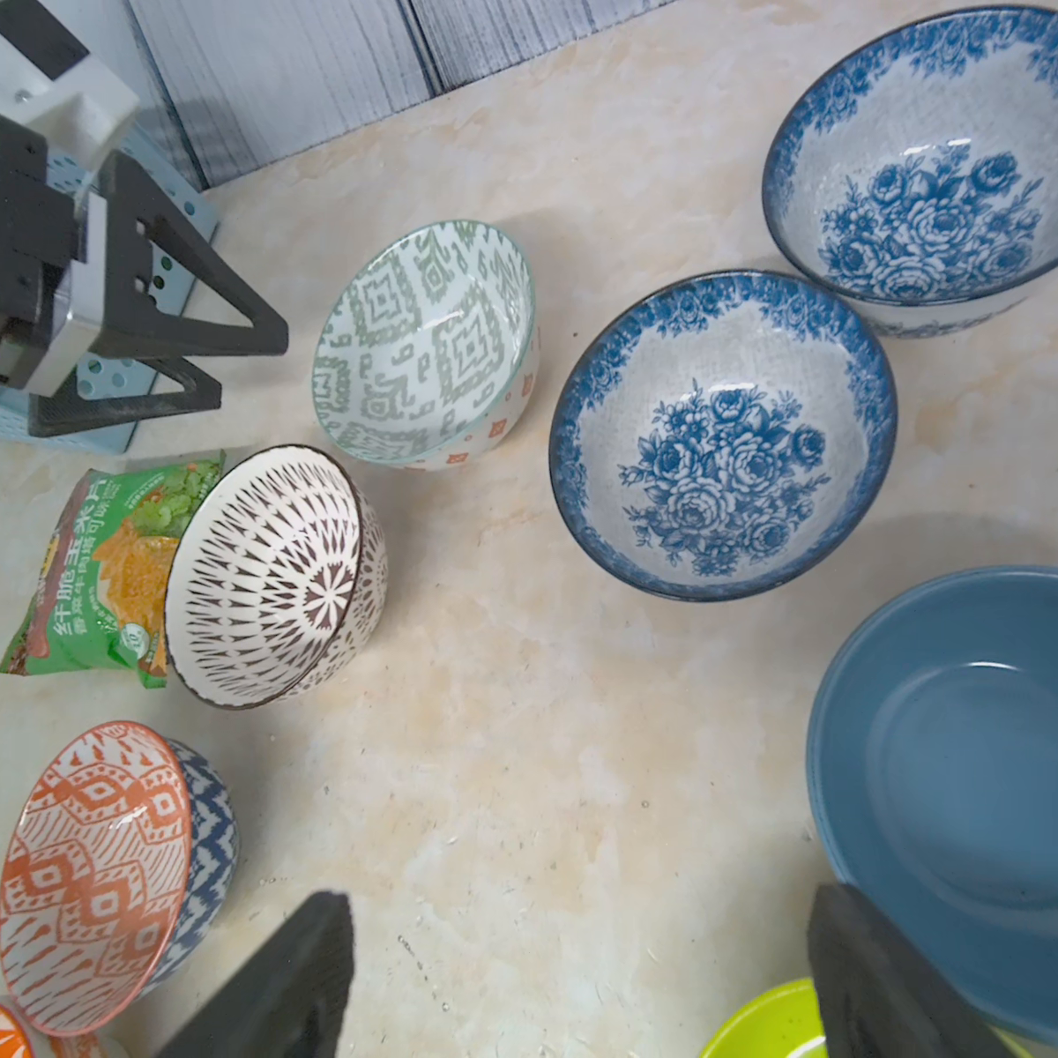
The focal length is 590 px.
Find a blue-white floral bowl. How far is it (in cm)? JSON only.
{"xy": [964, 148], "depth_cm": 25.0}
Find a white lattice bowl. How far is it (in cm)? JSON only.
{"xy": [276, 582], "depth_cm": 28.9}
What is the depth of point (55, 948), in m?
0.26
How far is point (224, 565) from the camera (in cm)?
27.6
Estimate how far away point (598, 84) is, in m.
0.35
